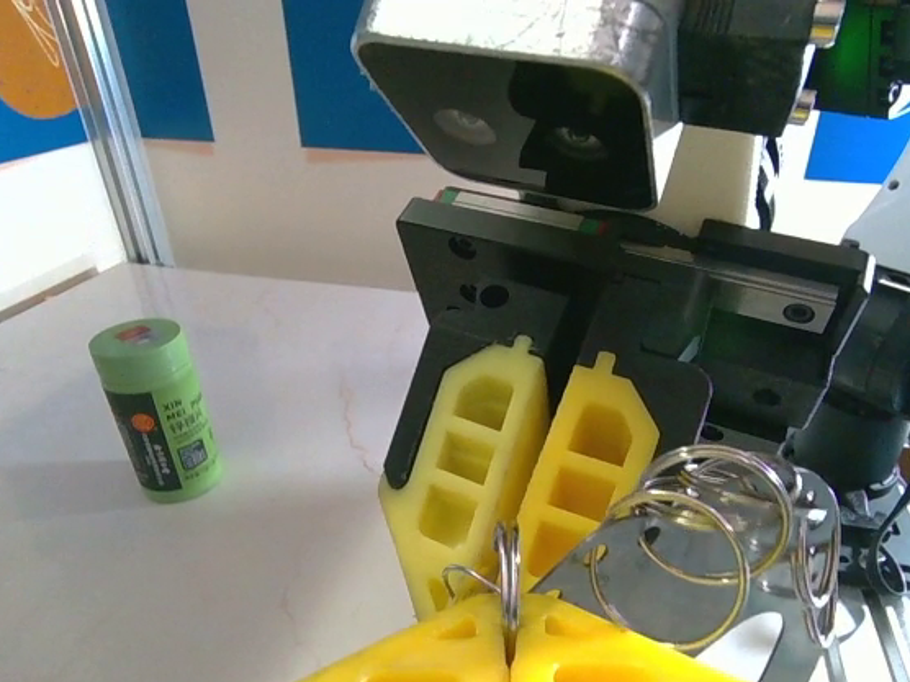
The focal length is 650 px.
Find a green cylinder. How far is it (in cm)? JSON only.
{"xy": [143, 360], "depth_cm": 35.6}
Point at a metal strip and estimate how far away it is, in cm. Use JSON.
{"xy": [99, 94], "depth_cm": 72.0}
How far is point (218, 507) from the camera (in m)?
0.404
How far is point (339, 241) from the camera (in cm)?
77.4
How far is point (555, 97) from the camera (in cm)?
8.6
